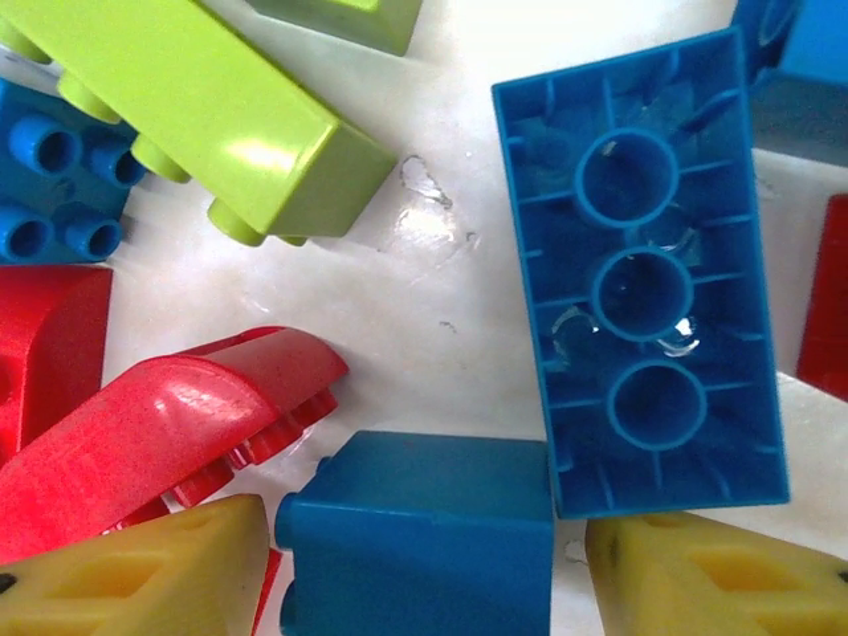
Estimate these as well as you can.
Sliding the overturned blue brick near (649, 278) straight sideways out of the frame, which way is the longer trip, left or right?
left
After rotating the frame by 180°, which direction from the long lime brick near (200, 111), left or right, would you look to find the overturned blue brick near (649, 278)?
left
